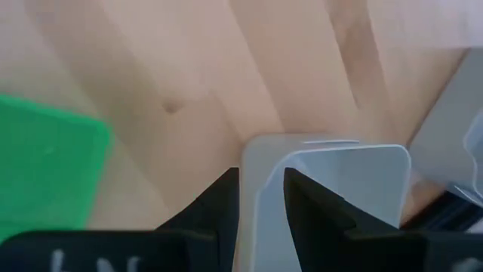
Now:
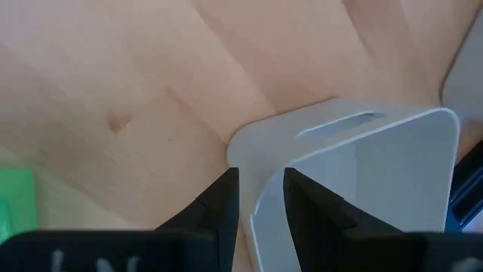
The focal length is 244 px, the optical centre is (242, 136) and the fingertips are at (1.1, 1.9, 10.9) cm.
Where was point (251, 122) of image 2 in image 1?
[266, 133]
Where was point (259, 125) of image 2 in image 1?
[272, 136]
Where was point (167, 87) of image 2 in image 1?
[214, 90]
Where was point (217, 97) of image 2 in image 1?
[246, 106]
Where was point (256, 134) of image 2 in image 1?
[268, 142]
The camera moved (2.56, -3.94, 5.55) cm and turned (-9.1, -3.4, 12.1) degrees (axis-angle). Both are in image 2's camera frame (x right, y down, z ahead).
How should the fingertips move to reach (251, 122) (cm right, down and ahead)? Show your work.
In image 1: (266, 133)
Lens distortion: small
Corrected for the turn = (266, 133) rotated by (9.1, 3.4, -12.1) degrees = (276, 87)
Shift in y = 87 - 122 = -35 px
Pixels from centre = 87 - 136 = -49 px
Depth = (focal length * move down - pixels from centre * move ahead) / shift = (244 * (-3.94) - (-49) * 5.55) / (-35) = (-961.36 - (-271.95)) / (-35) = -689.41 / (-35) = 19.7 cm
Right of the camera = (x - centre x) * depth / focal length = (251 - 242) * 19.7 / 244 = 0.7 cm
Down from the camera = (y - centre y) * depth / focal length = (122 - 136) * 19.7 / 244 = -1.1 cm
Offset = (right, down, depth) - fingertips = (0.7, -1.1, 19.7) - (1.1, 1.9, 10.9) = (-0.4, -3.0, 8.8) cm
Is that point where the fingertips would close? no
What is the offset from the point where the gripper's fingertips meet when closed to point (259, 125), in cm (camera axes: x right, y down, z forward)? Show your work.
In image 1: (272, 136)
Lens distortion: small
Corrected for the turn = (272, 136) rotated by (9.1, 3.4, -12.1) degrees = (282, 89)
Shift in y = 89 - 125 = -36 px
Pixels from centre = 89 - 136 = -47 px
Depth = (focal length * move down - pixels from centre * move ahead) / shift = (244 * (-3.94) - (-47) * 5.55) / (-36) = (-961.36 - (-260.85)) / (-36) = -700.51 / (-36) = 19.5 cm
Right of the camera = (x - centre x) * depth / focal length = (259 - 242) * 19.5 / 244 = 1.4 cm
Down from the camera = (y - centre y) * depth / focal length = (125 - 136) * 19.5 / 244 = -0.9 cm
Offset = (right, down, depth) - fingertips = (1.4, -0.9, 19.5) - (1.1, 1.9, 10.9) = (0.3, -2.8, 8.6) cm
Is that point where the fingertips would close? no
